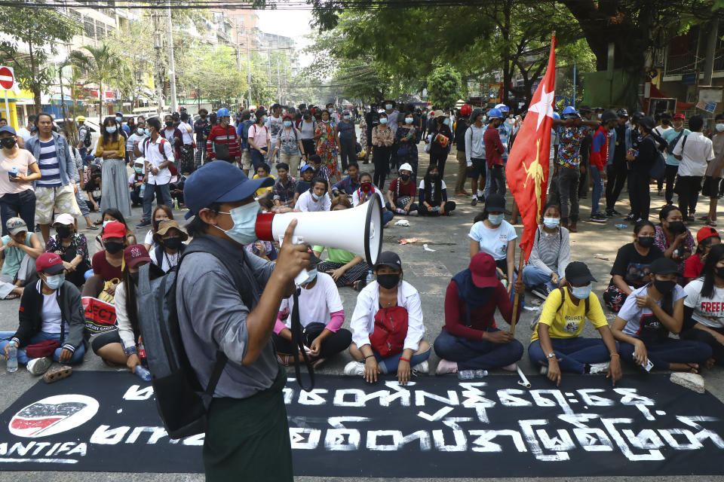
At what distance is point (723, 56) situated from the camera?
25.0 meters

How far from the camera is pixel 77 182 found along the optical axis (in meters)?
9.56

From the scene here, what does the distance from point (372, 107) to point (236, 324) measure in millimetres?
19654

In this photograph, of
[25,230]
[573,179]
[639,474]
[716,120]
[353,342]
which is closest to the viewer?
[639,474]

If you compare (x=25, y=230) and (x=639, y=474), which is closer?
(x=639, y=474)

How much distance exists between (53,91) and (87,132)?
26476 millimetres

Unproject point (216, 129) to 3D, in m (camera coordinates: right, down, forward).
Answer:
(-3.15, -2.40, 13.14)

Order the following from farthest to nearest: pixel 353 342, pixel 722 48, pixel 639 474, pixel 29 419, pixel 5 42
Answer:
pixel 722 48 > pixel 5 42 > pixel 353 342 > pixel 29 419 > pixel 639 474

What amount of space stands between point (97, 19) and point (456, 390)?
4930 centimetres

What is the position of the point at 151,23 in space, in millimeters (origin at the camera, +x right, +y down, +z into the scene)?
(-14420, -14884, 41625)

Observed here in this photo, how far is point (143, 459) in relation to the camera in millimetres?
3828

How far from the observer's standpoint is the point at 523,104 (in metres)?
24.0

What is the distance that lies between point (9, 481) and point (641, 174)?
30.9ft

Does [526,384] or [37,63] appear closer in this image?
[526,384]

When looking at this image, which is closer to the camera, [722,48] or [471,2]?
[471,2]

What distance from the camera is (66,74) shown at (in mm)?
34375

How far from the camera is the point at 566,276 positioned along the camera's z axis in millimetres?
4961

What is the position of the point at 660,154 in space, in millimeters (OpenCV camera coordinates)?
(5017, -1465, 10234)

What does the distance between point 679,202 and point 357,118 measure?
38.1 m

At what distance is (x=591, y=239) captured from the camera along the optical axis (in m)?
9.46

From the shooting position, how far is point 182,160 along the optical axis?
48.8 feet

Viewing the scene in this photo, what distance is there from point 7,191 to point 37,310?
3.38 m

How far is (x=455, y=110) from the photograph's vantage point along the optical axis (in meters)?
34.9
